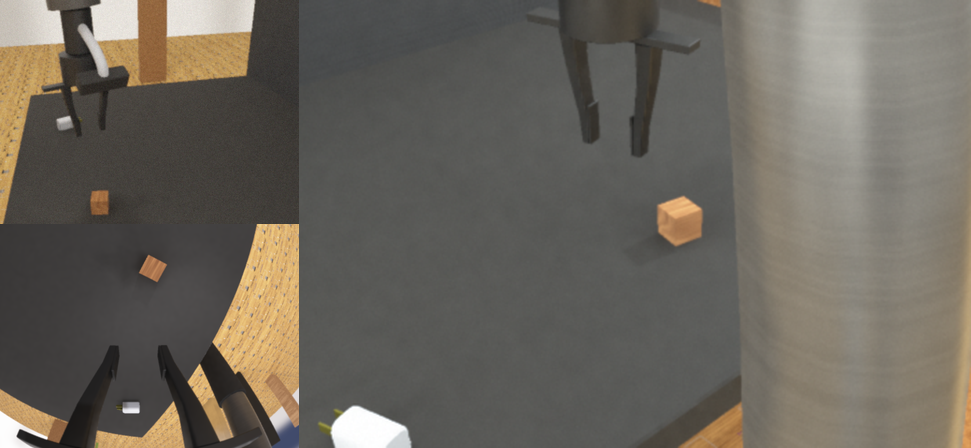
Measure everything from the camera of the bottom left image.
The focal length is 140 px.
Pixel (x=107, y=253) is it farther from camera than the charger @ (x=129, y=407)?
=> No
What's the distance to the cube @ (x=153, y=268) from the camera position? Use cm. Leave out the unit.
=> 16.3
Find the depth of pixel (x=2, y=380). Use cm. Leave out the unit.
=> 30.5
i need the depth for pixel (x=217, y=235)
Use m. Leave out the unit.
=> 0.161
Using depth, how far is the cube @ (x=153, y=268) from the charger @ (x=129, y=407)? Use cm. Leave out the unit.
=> 29.8
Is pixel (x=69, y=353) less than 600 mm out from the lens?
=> Yes
